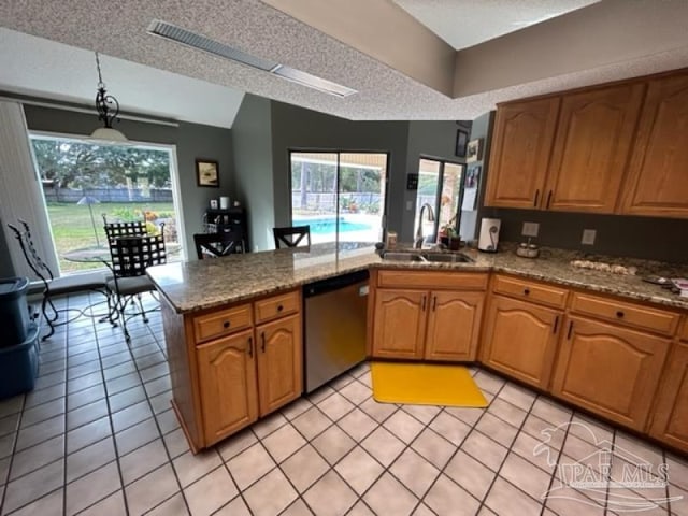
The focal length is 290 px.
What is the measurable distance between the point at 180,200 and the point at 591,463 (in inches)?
227

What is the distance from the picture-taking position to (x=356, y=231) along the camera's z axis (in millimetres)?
5348

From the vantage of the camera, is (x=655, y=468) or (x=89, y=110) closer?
(x=655, y=468)

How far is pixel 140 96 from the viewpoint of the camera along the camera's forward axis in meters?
3.92

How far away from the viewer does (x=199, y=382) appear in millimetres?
1441

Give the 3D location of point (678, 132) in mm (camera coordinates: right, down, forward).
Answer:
(1954, -731, 1664)

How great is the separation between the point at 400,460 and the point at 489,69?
256cm

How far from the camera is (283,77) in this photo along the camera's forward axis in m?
1.88

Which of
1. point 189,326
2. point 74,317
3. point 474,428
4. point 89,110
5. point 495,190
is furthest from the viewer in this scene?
point 89,110

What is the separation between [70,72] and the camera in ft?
10.6

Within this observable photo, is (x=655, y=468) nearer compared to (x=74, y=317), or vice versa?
(x=655, y=468)

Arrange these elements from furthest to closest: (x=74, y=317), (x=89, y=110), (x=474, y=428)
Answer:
(x=89, y=110)
(x=74, y=317)
(x=474, y=428)

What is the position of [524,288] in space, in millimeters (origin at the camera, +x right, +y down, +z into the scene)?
(1274, 217, 2018)

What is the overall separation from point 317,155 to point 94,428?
4.06 m

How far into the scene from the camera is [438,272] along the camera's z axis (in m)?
2.18

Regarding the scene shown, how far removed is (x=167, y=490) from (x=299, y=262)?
4.71 ft

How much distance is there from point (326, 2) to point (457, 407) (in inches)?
96.9

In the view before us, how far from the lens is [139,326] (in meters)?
3.09

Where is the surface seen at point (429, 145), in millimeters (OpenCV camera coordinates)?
(1551, -2039, 5176)

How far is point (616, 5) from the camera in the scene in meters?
1.48

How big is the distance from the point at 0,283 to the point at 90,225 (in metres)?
2.44

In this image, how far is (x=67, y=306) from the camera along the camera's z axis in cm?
353
